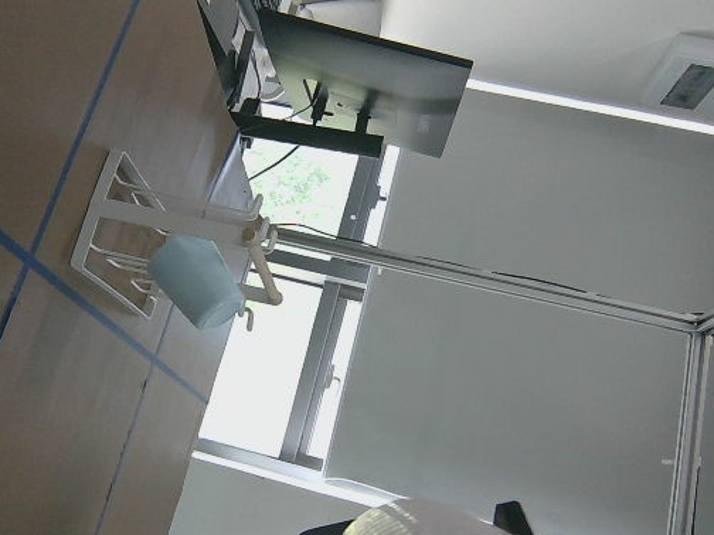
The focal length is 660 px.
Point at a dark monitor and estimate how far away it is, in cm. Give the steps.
Position in the image: (395, 92)
Opposite edges: (273, 63), (457, 109)
Apparent span = √((457 − 273)² + (109 − 63)²) = 190 px
True span ≈ 31.1 cm
Distance = focal length × true span ÷ apparent span = 660 × 31.1 ÷ 190 = 108.0 cm
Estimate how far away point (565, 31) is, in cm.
235.5
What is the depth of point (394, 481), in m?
2.486
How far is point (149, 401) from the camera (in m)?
0.984
